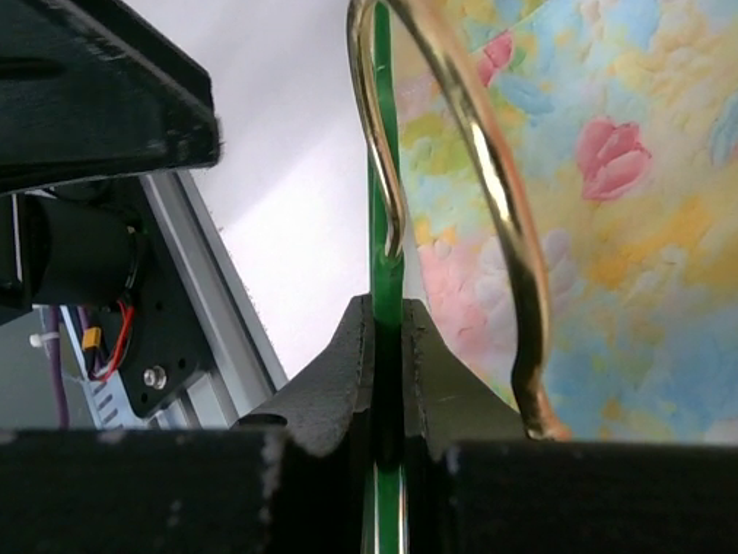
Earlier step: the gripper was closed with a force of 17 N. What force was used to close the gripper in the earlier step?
The gripper was closed with a force of 17 N.
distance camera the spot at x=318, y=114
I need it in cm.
32.0
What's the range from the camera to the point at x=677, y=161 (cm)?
18.8
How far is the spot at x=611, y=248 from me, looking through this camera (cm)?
20.0
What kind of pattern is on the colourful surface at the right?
It has a soft pastel floral pattern with pink flowers on patches of yellow, blue and green.
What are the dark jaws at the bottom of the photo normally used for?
They are normally used to grip and hold objects.
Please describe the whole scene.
Dark gripper jaws hold a thin green object upright, with a shiny gold-coloured curved metal piece beside it. Behind them are a white surface and a pastel floral one. On the left there is black equipment with wires and a silver metal frame.
